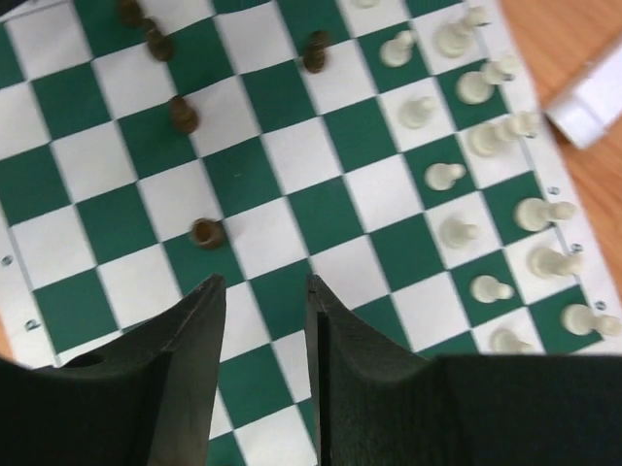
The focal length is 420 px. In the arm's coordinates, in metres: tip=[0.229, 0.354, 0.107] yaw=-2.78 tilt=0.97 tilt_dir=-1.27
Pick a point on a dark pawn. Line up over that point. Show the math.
Dark pawn: pixel (183, 112)
Where the gripper would land: (257, 280)
Gap right in the picture ≈ -0.039 m
Gap up in the picture ≈ 0.086 m
Picture right, in the arm's axes = (cos(yaw), sin(yaw)) = (cos(-2.78), sin(-2.78)) = (-0.935, -0.354)
Picture up, in the arm's axes = (-sin(yaw), cos(yaw)) = (0.354, -0.935)
Move = gap right · picture right + gap up · picture up = -0.039 · (-0.935, -0.354) + 0.086 · (0.354, -0.935) = (0.067, -0.067) m
Goal = tip + move = (0.229, 0.354) + (0.067, -0.067) = (0.296, 0.287) m
Length of the move = √(0.067² + (-0.067)²) = 0.095 m
Lined up before moving (within 0.02 m)? 0.095 ≥ 0.02, so no
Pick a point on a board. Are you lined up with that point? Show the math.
Board: pixel (86, 186)
Where the gripper would land: (257, 280)
Gap right in the picture ≈ -0.096 m
Gap up in the picture ≈ 0.051 m
Picture right, in the arm's axes = (cos(yaw), sin(yaw)) = (cos(-2.78), sin(-2.78)) = (-0.935, -0.354)
Picture up, in the arm's axes = (-sin(yaw), cos(yaw)) = (0.354, -0.935)
Move = gap right · picture right + gap up · picture up = -0.096 · (-0.935, -0.354) + 0.051 · (0.354, -0.935) = (0.108, -0.014) m
Goal = tip + move = (0.229, 0.354) + (0.108, -0.014) = (0.337, 0.340) m
Length of the move = √(0.108² + (-0.014)²) = 0.109 m
Lined up (within 0.02 m)? 0.109 ≥ 0.02, so no
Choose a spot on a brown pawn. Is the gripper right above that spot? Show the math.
Brown pawn: pixel (314, 58)
Where the gripper would land: (257, 280)
Gap right in the picture ≈ 0.031 m
Gap up in the picture ≈ 0.123 m
Picture right, in the arm's axes = (cos(yaw), sin(yaw)) = (cos(-2.78), sin(-2.78)) = (-0.935, -0.354)
Picture up, in the arm's axes = (-sin(yaw), cos(yaw)) = (0.354, -0.935)
Move = gap right · picture right + gap up · picture up = 0.031 · (-0.935, -0.354) + 0.123 · (0.354, -0.935) = (0.015, -0.126) m
Goal = tip + move = (0.229, 0.354) + (0.015, -0.126) = (0.244, 0.228) m
Length of the move = √(0.015² + (-0.126)²) = 0.127 m
Lined up (within 0.02 m)? 0.127 ≥ 0.02, so no
